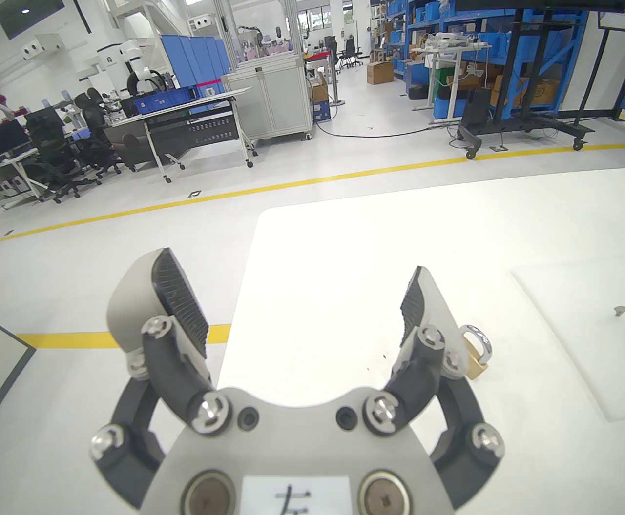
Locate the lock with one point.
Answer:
[477, 364]

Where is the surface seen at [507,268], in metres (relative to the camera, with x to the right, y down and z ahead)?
(0.294, 0.016, 0.326)

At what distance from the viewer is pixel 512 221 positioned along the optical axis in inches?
15.33

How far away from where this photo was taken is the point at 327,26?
579.1 centimetres

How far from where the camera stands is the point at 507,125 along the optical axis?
213.5cm

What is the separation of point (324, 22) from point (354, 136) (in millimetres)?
5321

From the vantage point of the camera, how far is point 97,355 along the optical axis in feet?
3.933

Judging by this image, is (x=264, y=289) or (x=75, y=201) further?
(x=75, y=201)

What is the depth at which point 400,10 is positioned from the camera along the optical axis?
449.5 centimetres

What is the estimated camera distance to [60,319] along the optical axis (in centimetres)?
146.6

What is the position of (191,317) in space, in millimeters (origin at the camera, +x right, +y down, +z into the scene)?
(-52, 28, 107)

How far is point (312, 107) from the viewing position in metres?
3.646

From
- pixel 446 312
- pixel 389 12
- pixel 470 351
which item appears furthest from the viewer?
pixel 389 12

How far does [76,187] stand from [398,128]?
4630 mm

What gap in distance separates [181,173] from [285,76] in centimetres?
178.2

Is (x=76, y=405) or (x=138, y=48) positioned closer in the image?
(x=76, y=405)

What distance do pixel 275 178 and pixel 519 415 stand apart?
2.514 m

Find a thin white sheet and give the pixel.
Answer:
(561, 317)

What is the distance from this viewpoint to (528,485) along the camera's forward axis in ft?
0.570
